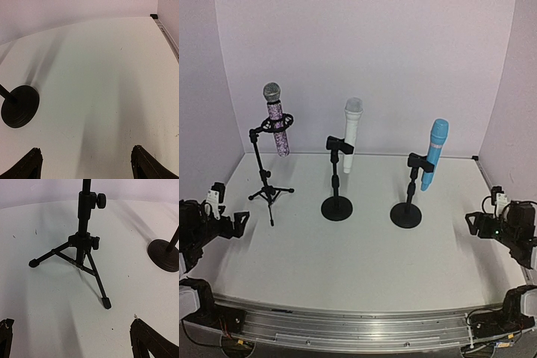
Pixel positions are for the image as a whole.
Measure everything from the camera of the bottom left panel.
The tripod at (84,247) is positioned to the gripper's right.
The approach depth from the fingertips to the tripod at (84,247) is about 16 centimetres.
